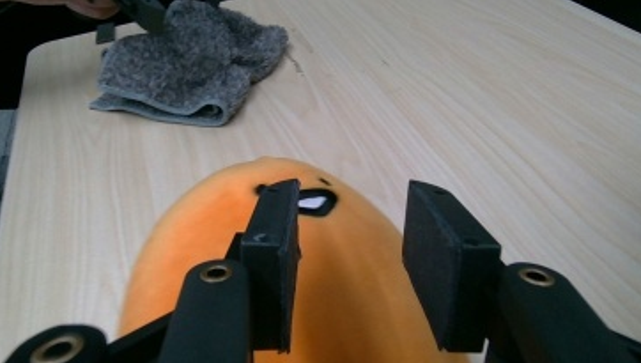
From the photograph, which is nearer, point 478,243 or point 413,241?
point 478,243

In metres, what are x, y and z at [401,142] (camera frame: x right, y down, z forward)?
(0.064, -0.031, 0.307)

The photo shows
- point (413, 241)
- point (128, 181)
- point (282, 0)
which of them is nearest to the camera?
point (413, 241)

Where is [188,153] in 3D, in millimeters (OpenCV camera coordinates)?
(-107, -23, 310)

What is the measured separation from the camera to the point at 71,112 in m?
0.35

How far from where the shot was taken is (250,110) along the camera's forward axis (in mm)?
343

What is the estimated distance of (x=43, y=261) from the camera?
248mm

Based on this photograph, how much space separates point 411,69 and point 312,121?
11.9 centimetres

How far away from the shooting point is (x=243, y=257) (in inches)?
2.71

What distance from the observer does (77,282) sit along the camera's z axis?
238 mm

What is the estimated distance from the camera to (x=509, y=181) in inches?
10.82

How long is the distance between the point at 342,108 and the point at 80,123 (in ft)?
0.78

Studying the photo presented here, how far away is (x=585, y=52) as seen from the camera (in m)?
0.38

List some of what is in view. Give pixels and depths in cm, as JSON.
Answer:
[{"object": "toy", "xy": [356, 323], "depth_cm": 10.1}]

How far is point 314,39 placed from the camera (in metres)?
0.42

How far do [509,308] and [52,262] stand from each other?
0.914 ft

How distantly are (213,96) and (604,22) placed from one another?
1.374 ft
